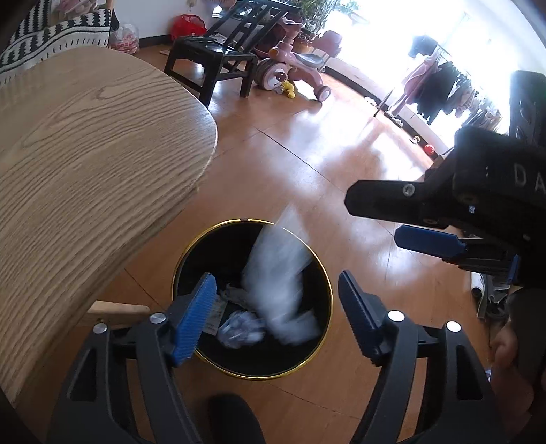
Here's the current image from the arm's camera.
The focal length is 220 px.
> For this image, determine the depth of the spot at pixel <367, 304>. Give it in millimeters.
82 mm.
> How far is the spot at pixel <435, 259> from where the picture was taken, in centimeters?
99.9 cm.
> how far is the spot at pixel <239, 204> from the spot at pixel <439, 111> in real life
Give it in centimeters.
219.9 cm.
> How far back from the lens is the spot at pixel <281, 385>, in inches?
16.9 in.
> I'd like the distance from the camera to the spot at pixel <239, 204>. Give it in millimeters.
674 mm.
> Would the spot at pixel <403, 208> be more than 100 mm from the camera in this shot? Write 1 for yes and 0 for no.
0
